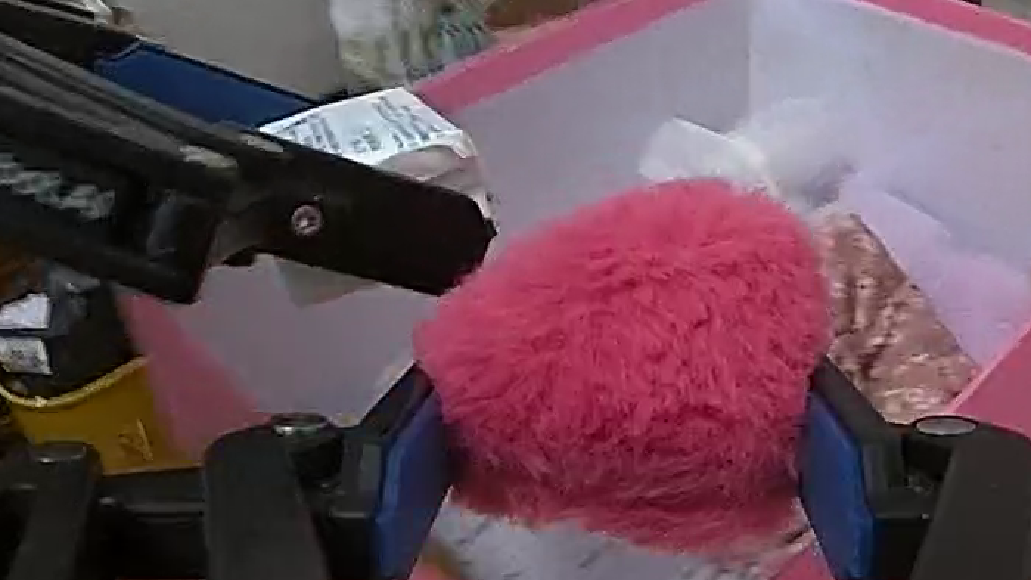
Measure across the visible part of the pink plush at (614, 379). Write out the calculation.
Actual size ≈ 4.3 cm
Endpoints: (587, 526), (650, 189)
Size in pixels = √((650 − 587)² + (526 − 189)²) = 343 px
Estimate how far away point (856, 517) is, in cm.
9.7
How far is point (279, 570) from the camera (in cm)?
7.3
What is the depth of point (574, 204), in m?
0.416
